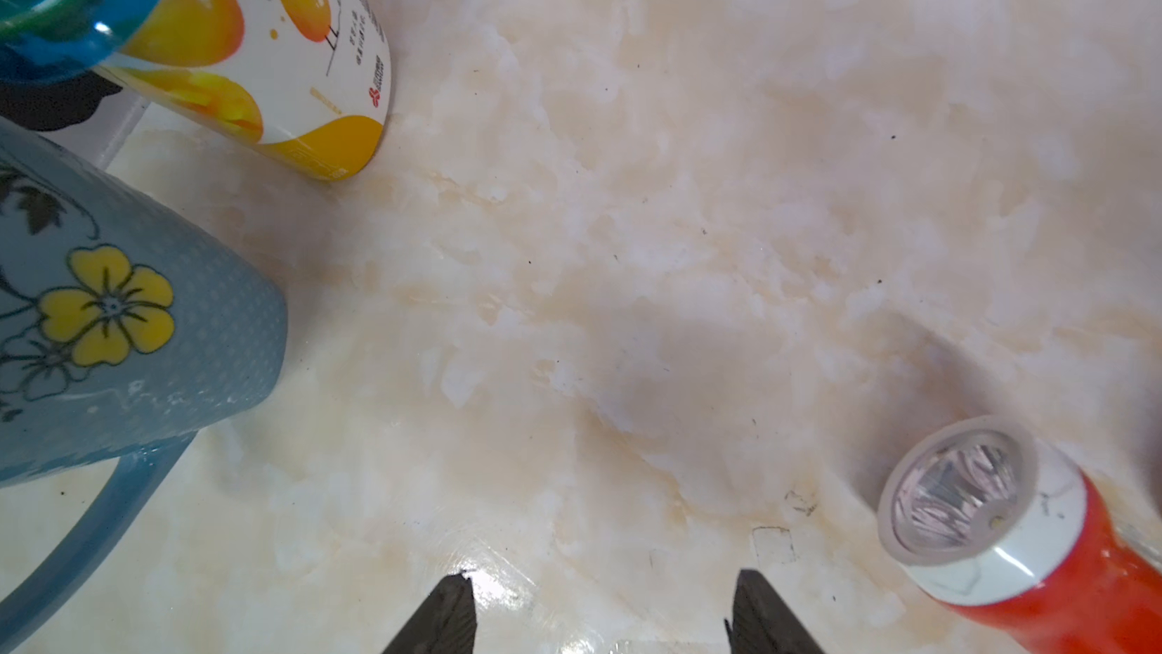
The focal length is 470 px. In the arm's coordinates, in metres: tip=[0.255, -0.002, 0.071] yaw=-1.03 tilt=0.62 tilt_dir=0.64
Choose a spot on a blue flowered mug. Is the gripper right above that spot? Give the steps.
Blue flowered mug: pixel (60, 328)
Spot straight below the gripper: (606, 533)
Gap right in the picture ≈ -0.104 m
Gap up in the picture ≈ 0.052 m
Picture right, in the arm's axes = (cos(yaw), sin(yaw)) = (cos(-1.03), sin(-1.03)) = (0.515, -0.857)
Picture up, in the arm's axes = (-sin(yaw), cos(yaw)) = (0.857, 0.515)
Move = gap right × picture right + gap up × picture up = -0.104 × (0.515, -0.857) + 0.052 × (0.857, 0.515) = (-0.009, 0.116) m
Goal = tip + move = (0.255, -0.002) + (-0.009, 0.116) = (0.246, 0.114) m
Distance to move = √((-0.009)² + 0.116²) = 0.116 m
Lined up (within 0.02 m)? 0.116 ≥ 0.02, so no
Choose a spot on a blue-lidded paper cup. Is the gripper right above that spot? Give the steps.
Blue-lidded paper cup: pixel (256, 42)
Spot straight below the gripper: (606, 533)
Gap right in the picture ≈ -0.082 m
Gap up in the picture ≈ 0.122 m
Picture right, in the arm's axes = (cos(yaw), sin(yaw)) = (cos(-1.03), sin(-1.03)) = (0.515, -0.857)
Picture up, in the arm's axes = (-sin(yaw), cos(yaw)) = (0.857, 0.515)
Move = gap right × picture right + gap up × picture up = -0.082 × (0.515, -0.857) + 0.122 × (0.857, 0.515) = (0.062, 0.133) m
Goal = tip + move = (0.255, -0.002) + (0.062, 0.133) = (0.317, 0.131) m
Distance to move = √(0.062² + 0.133²) = 0.147 m
Lined up (within 0.02 m)? 0.147 ≥ 0.02, so no
